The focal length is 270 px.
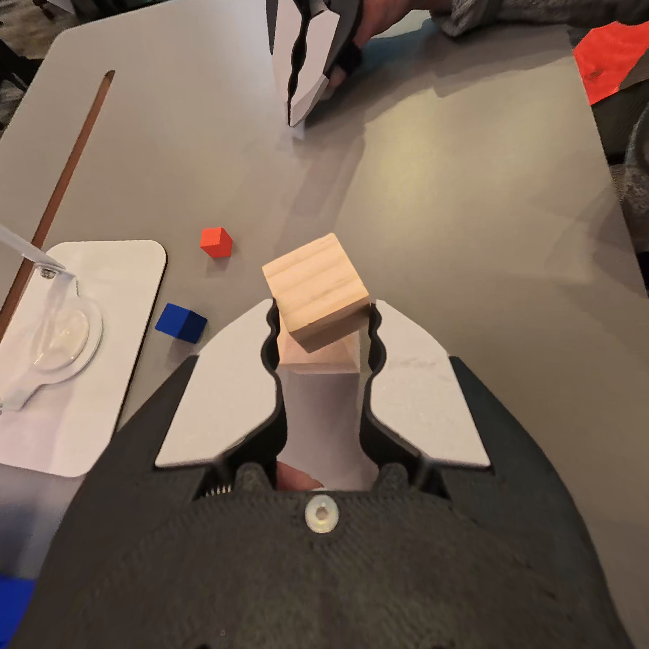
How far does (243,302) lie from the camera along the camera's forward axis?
0.822ft

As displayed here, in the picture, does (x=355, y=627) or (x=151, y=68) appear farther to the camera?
(x=151, y=68)

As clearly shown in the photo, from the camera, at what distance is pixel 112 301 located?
0.900 ft

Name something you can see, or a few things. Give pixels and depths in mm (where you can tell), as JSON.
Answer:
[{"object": "small red wooden cube", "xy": [216, 242], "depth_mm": 251}, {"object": "grey counter", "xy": [456, 246], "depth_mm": 228}, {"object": "plain pale wooden cube", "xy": [316, 291], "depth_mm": 124}, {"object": "larger pale wooden cube", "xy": [317, 358]}, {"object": "white rounded board", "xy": [116, 351], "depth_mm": 255}, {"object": "clear plastic stand", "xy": [59, 333]}]

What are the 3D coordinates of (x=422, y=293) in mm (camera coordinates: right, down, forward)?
(79, -25, 221)

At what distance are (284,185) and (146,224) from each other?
0.532 ft

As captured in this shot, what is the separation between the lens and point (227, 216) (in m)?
0.29

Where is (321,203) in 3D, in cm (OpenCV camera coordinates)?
(-0.2, -11.9, 26.8)

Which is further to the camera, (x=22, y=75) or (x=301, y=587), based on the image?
(x=22, y=75)

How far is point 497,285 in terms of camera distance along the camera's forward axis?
0.696ft

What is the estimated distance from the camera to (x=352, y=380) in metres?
0.21

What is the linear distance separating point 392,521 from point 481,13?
0.43 metres

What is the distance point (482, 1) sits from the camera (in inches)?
10.29

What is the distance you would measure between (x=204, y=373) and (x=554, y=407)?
217 mm

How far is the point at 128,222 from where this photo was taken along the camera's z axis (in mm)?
310

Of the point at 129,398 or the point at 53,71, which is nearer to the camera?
the point at 129,398

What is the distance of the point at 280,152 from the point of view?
0.30 meters

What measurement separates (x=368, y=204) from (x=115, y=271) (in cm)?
26.9
